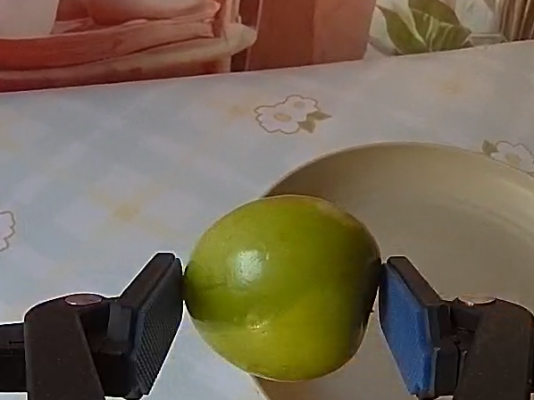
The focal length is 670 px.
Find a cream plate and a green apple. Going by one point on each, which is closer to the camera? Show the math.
Cream plate: pixel (479, 222), depth ≈ 34.0 cm
Green apple: pixel (282, 298), depth ≈ 13.1 cm
Comparison: 13.1 < 34.0
Answer: green apple
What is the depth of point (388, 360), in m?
0.27
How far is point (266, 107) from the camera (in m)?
0.42
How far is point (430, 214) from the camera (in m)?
0.34
